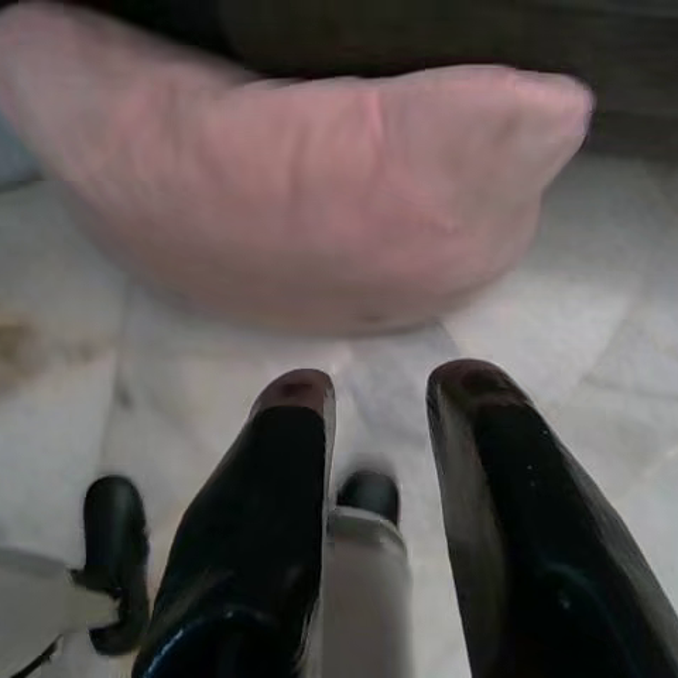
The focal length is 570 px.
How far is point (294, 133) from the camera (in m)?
0.366
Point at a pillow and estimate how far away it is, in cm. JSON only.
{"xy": [342, 204], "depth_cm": 37.8}
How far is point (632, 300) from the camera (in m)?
0.638
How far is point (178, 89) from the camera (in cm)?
37.3
